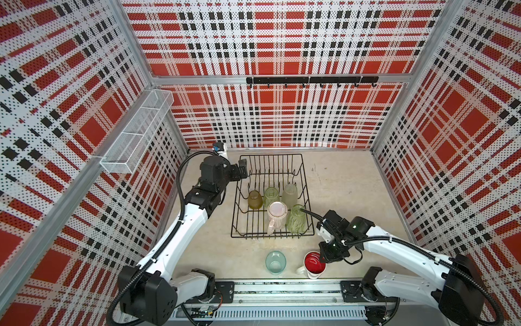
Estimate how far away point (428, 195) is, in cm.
85.1
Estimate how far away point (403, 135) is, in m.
1.01
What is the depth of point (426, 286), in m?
0.50
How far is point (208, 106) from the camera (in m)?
1.05
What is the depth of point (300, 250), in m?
0.86
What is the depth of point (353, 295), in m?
0.74
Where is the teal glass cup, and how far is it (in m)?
(275, 261), 0.816 m
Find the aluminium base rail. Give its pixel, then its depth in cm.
(295, 302), 73.6 cm
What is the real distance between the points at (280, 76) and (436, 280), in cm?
87.8
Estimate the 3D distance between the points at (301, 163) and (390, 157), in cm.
53.0
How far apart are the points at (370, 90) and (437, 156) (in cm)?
42.6
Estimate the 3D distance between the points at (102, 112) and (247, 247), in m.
0.73
